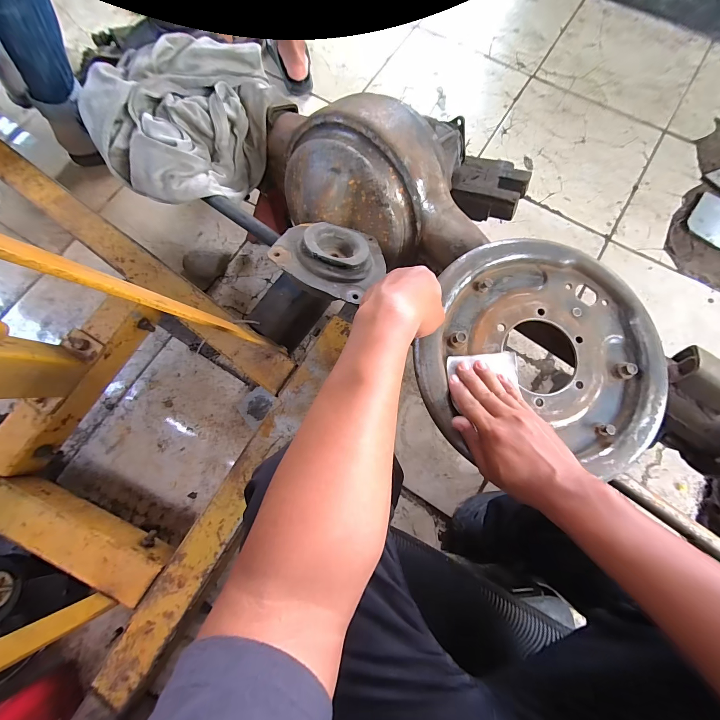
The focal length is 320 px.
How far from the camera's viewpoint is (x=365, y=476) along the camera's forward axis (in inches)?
8.29

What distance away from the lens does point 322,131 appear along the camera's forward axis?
41.8 centimetres

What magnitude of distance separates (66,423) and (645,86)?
5.412 ft

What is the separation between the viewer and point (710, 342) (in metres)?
0.738

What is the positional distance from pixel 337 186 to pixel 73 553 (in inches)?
27.18

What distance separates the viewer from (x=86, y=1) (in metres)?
1.058

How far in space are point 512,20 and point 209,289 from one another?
1238mm

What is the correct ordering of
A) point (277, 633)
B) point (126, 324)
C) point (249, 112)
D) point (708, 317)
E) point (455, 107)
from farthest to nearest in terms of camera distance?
point (455, 107)
point (708, 317)
point (126, 324)
point (249, 112)
point (277, 633)

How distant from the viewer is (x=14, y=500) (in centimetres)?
51.3

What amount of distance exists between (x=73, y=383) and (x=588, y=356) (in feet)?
2.660

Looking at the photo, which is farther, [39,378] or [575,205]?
[575,205]

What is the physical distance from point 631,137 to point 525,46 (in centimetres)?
41.3

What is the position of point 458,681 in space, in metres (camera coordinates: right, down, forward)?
(0.088, 0.290, 0.287)

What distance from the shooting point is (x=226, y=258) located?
78.1 centimetres

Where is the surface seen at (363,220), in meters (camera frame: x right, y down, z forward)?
(0.005, -0.190, 0.436)

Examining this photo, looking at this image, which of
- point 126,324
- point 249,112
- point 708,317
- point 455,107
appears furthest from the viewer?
point 455,107

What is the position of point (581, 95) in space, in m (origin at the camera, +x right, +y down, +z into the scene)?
(0.624, -0.745, 0.899)

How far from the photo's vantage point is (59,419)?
58.3 cm

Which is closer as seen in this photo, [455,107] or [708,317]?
[708,317]

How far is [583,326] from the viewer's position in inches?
15.75

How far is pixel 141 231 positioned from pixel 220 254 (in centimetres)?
23.1

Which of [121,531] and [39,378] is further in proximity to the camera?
[121,531]

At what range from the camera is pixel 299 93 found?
928 mm
